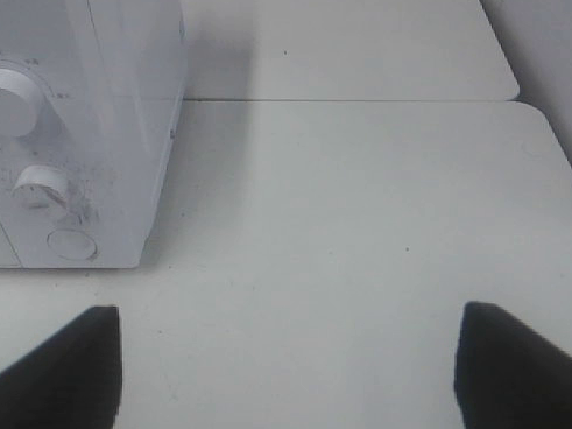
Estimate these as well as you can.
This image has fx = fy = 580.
If this picture were projected onto a translucent screen, which side would the microwave at pixel <53, 48> be on for someone watching from behind it: left or right?
right
If a vertical line through the gripper splits the frame and I delete the piece holding the dial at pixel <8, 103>, is it the left or right piece that gets deleted?
left
